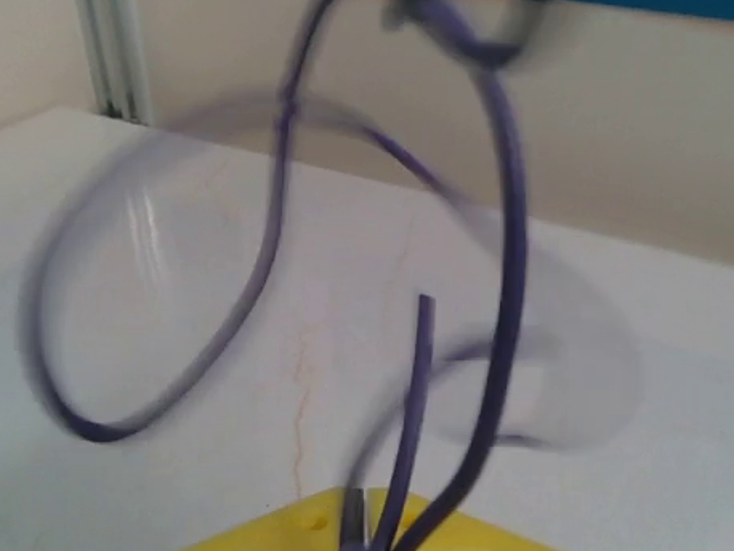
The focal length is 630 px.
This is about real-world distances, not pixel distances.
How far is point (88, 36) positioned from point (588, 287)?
0.50 metres

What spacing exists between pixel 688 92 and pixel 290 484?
35.7 cm

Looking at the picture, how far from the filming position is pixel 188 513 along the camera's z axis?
23.4 centimetres

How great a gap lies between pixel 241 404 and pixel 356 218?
0.589 ft

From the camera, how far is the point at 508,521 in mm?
237

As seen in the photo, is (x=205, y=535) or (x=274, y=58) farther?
(x=274, y=58)

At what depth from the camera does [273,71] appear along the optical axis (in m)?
0.55

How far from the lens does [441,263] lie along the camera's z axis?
383 mm

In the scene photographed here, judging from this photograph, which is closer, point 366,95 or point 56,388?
point 56,388

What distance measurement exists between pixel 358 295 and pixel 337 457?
0.11 metres

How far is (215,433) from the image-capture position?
0.27 meters

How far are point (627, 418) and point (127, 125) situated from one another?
459 millimetres

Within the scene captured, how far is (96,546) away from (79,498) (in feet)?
0.08

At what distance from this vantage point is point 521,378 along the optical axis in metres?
0.30

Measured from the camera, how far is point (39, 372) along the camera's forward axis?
29.2 centimetres

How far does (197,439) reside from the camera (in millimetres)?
263

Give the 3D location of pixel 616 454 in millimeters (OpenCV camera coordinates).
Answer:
(105, 75, 266)

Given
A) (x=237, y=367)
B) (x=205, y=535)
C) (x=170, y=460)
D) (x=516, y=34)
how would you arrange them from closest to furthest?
(x=205, y=535) → (x=170, y=460) → (x=237, y=367) → (x=516, y=34)

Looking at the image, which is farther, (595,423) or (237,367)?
(237,367)

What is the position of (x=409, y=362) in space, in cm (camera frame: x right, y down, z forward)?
(2.1, 4.3, 30.8)

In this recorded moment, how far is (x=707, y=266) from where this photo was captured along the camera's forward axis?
38.8 centimetres

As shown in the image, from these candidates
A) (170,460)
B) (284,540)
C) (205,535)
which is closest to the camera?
(284,540)

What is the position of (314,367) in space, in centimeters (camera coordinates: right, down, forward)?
(-2.5, 4.4, 30.2)
